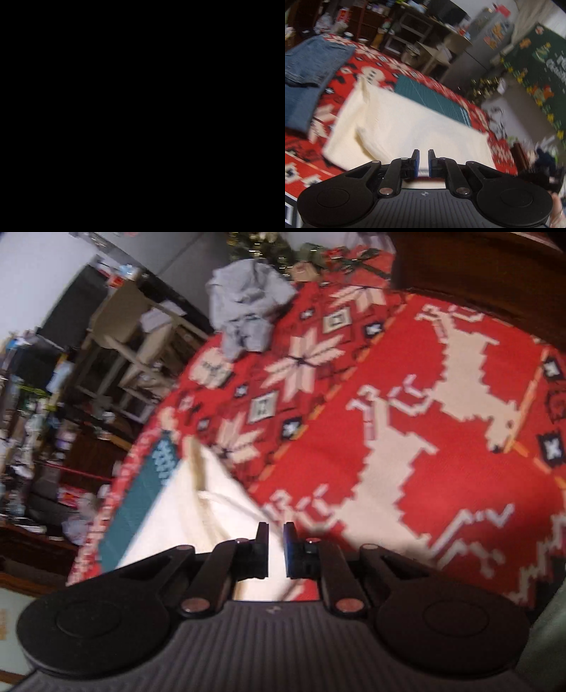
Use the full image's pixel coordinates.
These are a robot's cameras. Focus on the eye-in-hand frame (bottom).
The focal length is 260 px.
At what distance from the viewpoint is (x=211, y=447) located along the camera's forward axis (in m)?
0.29

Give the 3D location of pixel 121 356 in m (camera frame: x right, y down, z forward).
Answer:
(-1.098, -0.784, 1.556)

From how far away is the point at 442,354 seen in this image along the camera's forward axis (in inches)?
6.28

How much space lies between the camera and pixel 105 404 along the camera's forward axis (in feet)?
5.26

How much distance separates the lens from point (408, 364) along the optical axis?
0.18 metres

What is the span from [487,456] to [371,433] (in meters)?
0.09

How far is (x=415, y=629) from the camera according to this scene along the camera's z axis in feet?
0.14

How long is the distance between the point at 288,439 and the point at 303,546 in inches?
5.36

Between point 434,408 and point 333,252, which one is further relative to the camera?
point 333,252

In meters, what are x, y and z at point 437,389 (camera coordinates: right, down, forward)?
(0.118, -0.054, 0.156)

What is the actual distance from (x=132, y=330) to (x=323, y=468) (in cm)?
109.4

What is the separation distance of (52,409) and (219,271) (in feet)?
5.58

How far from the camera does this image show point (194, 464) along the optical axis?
26.7 centimetres

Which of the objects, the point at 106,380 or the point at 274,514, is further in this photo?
the point at 106,380

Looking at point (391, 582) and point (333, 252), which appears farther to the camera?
point (333, 252)

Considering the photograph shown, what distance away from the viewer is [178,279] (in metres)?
1.19

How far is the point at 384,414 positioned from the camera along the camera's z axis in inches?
7.02

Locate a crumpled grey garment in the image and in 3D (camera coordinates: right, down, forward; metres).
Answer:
[247,309], at (-0.034, -0.206, 0.305)
